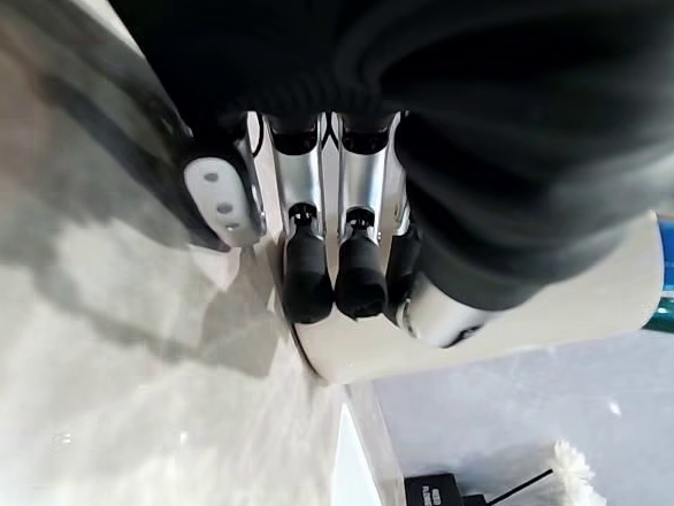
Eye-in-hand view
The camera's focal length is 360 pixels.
How far from the camera would you say the point at (369, 127) is?
A. 2in
B. 4in
=> B
For this photo, is the point at (176, 367) or the point at (575, 64) closer to the camera?
A. the point at (575, 64)
B. the point at (176, 367)
=> A
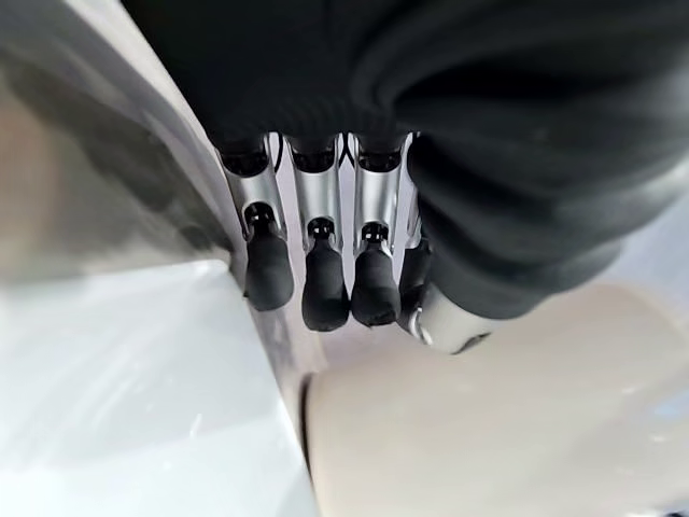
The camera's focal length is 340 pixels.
How far from the camera would you say the point at (54, 82) is?
A. 3in
B. 2in
=> A
For this photo, is the point at (441, 130) or the point at (124, 406) closer to the camera?
A. the point at (441, 130)
B. the point at (124, 406)
=> A
